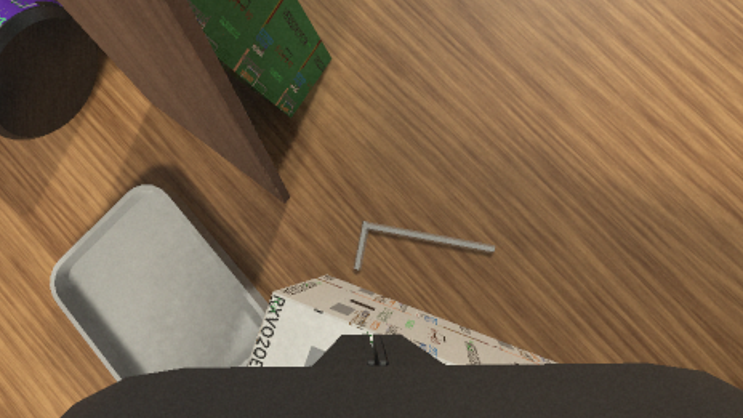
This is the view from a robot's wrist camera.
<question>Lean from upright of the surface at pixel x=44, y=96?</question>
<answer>0 degrees</answer>
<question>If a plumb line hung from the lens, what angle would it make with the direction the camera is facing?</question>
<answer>8 degrees</answer>
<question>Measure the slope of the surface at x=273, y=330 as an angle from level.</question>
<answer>0 degrees</answer>
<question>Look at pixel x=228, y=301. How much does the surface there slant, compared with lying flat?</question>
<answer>0 degrees</answer>
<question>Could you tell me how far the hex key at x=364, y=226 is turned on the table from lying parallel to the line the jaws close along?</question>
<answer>11 degrees</answer>
